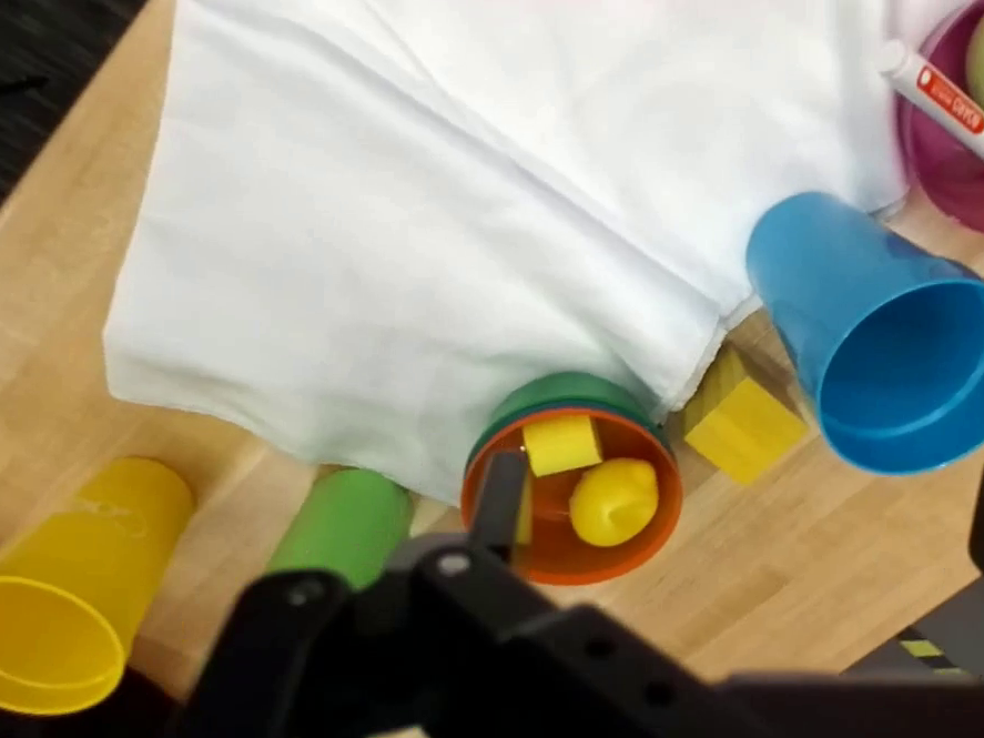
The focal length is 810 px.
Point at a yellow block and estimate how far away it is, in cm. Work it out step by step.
Pixel: (746, 430)
Endpoints: (700, 386), (774, 463)
Size in pixels = sqrt((774 - 700)^2 + (463 - 386)^2) = 107 px
Real size ≈ 6.0 cm
Distance = focal length * real size / size in pixels = 810 * 6.0 / 107 = 45.4 cm
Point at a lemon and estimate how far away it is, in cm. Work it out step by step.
Pixel: (615, 503)
Endpoints: (569, 503), (658, 503)
Size in pixels = 658 - 569 = 89 px
Real size ≈ 5.0 cm
Distance = focal length * real size / size in pixels = 810 * 5.0 / 89 = 45.5 cm
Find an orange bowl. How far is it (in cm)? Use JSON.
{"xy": [557, 560], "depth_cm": 48.9}
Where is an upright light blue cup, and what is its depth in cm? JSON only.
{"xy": [819, 277], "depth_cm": 34.8}
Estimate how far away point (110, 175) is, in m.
0.407
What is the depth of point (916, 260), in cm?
32.1
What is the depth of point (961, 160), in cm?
41.2
